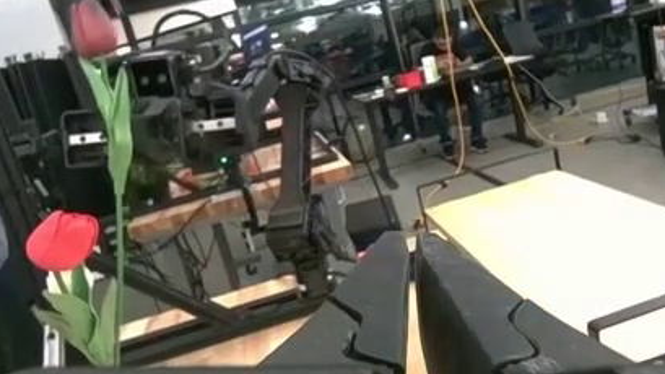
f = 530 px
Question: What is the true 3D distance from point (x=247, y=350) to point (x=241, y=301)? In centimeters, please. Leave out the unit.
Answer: 13.7

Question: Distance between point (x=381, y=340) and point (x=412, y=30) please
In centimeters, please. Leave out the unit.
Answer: 485.2

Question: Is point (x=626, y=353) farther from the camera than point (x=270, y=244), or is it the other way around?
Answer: point (x=270, y=244)

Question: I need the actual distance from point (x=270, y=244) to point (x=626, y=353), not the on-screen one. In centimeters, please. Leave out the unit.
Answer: 56.9

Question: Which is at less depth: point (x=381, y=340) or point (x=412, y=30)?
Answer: point (x=381, y=340)

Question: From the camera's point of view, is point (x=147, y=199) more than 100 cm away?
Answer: yes

